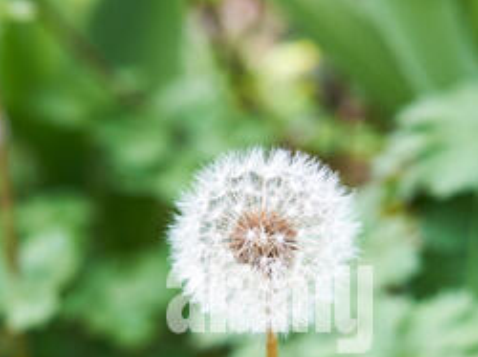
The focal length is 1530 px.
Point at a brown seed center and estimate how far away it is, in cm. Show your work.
Location: (262, 239)
Edge pixels: (232, 233), (297, 245)
Size in the image = √((297 − 232)² + (245 − 233)²) = 66 px
Physical size ≈ 1.5 cm
Distance from the camera = focal length × physical size ÷ size in the image = 1530 × 1.5 ÷ 66 = 34.8 cm
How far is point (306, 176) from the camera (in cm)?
35.8
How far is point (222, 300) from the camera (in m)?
0.357
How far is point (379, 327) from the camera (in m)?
0.473
